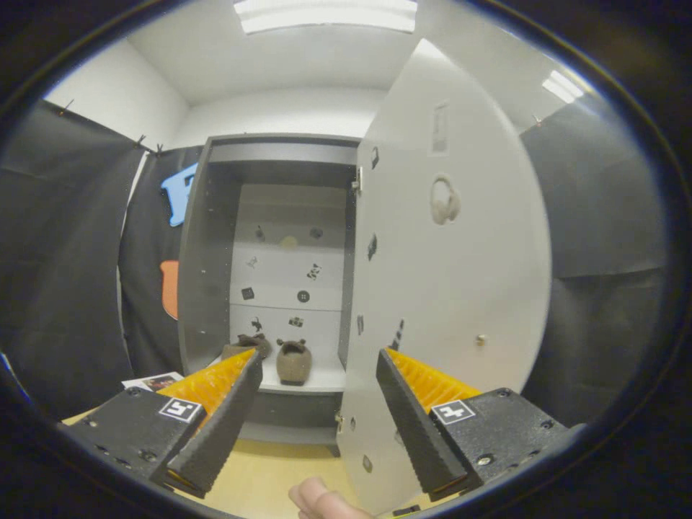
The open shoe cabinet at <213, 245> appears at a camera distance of 52.5 cm.
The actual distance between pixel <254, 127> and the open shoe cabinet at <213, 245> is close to 121.0 cm.
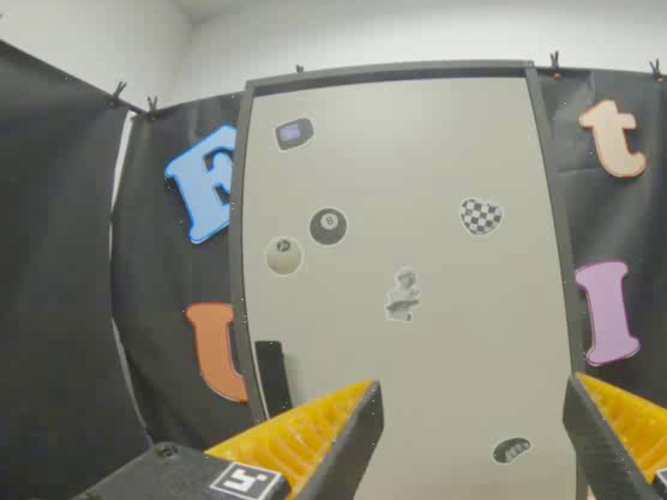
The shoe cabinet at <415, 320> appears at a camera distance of 43.5 cm.
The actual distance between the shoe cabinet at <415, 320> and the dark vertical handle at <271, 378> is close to 19.8 cm.
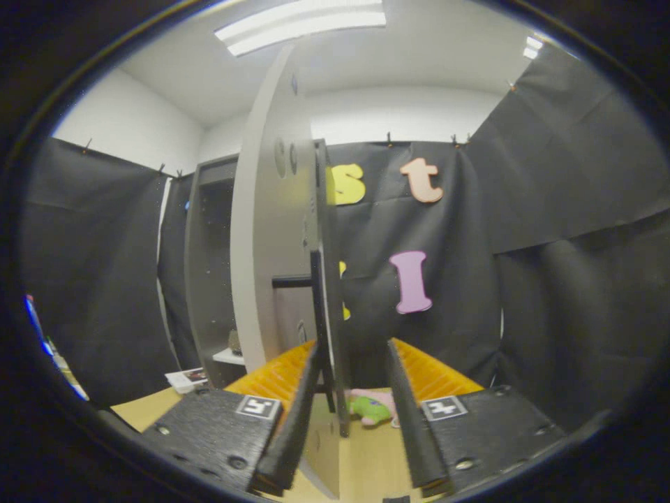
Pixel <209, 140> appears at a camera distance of 150.0 cm.
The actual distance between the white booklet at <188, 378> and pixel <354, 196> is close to 110.3 cm.
